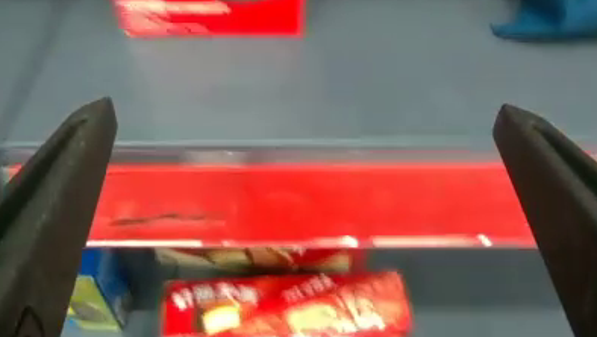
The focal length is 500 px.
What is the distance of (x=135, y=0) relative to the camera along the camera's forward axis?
24.9 centimetres

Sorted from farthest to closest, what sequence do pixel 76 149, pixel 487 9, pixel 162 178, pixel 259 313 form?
1. pixel 259 313
2. pixel 487 9
3. pixel 162 178
4. pixel 76 149

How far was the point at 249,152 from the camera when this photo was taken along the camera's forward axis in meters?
0.219

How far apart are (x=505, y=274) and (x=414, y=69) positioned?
0.475 meters

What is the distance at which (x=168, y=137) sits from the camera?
0.220 metres

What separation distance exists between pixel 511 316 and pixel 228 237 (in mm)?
502

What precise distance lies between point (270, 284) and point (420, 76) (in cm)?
32.3

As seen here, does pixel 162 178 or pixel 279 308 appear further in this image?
pixel 279 308

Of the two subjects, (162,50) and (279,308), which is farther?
(279,308)

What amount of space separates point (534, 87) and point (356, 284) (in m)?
0.315

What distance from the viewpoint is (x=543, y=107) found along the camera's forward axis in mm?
242

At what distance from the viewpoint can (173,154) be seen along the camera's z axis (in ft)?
0.710

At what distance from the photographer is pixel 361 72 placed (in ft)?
0.840

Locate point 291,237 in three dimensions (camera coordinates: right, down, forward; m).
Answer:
(-0.004, 0.032, 0.234)

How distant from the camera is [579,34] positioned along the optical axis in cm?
28.0

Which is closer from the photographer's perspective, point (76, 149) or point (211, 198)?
point (76, 149)

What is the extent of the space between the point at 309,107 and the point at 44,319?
171 mm

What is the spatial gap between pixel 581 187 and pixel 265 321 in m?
0.434

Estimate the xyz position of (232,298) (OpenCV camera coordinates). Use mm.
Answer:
(-67, 129, 506)

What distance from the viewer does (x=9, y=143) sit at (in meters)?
0.216

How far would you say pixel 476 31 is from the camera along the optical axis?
281mm

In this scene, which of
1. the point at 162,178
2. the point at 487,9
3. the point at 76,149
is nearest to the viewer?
the point at 76,149

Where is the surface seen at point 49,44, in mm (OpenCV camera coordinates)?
(-137, -68, 261)
